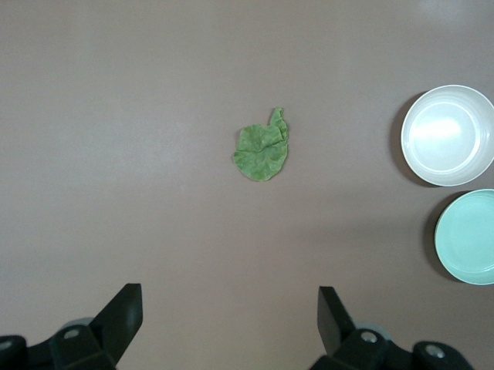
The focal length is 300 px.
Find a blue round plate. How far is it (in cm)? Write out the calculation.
Position in the image: (465, 225)
Edges: (464, 195), (464, 280)
Size in pixels = 280 − 195 = 85 px
Real size ≈ 17.6 cm
Depth = focal length × real size / size in pixels = 300 × 17.6 / 85 = 62.1 cm
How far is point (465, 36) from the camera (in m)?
0.590
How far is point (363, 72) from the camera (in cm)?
59.5
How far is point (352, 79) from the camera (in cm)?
59.6
